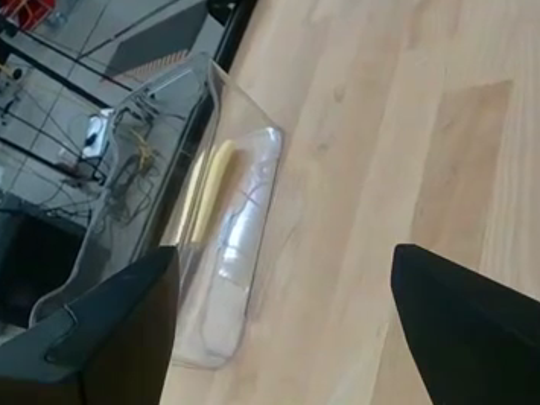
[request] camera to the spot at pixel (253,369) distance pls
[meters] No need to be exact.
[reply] The depth is 0.36 m.
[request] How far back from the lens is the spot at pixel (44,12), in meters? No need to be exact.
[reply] Roughly 4.82 m from the viewpoint.
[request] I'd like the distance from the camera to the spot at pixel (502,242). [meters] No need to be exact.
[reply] That's 0.28 m.
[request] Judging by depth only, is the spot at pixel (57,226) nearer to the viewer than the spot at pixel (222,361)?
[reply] no
